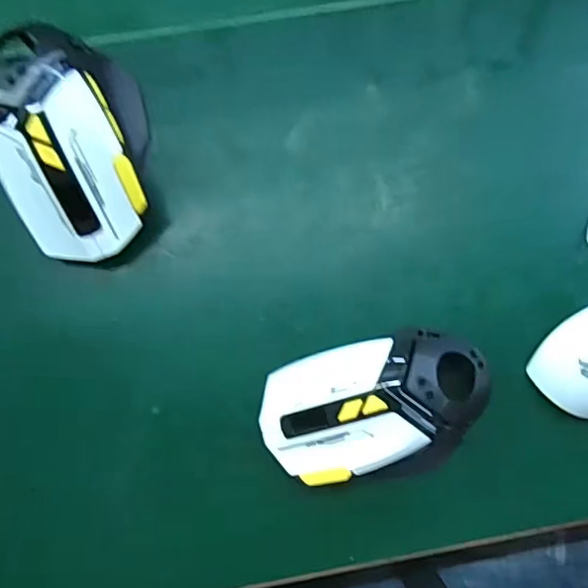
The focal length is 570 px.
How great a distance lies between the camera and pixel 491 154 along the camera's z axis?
318mm

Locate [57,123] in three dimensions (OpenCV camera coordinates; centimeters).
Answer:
(-10.7, -7.6, 28.5)

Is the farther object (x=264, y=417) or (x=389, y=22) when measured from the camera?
(x=389, y=22)

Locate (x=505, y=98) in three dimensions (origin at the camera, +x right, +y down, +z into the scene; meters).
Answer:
(0.117, -0.106, 0.319)

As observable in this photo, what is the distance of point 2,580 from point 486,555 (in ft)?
1.039

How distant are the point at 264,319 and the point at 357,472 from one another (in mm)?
98

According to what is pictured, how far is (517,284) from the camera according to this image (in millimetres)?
310

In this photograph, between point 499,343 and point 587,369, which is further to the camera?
point 499,343

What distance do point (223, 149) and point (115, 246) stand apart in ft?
0.254

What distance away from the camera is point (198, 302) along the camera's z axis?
315 mm

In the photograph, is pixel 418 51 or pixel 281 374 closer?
pixel 281 374

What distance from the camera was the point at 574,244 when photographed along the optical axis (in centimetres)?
30.7

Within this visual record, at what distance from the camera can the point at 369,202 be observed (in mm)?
317

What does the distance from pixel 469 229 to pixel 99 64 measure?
208 mm

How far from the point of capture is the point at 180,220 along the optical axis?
32.0cm

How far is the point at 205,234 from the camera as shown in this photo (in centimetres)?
31.9

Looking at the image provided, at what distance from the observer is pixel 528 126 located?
0.317 meters

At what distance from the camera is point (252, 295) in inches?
12.40

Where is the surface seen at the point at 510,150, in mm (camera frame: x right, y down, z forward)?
(120, -78, 317)

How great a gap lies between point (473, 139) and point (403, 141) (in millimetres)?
39

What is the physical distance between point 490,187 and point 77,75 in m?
0.214
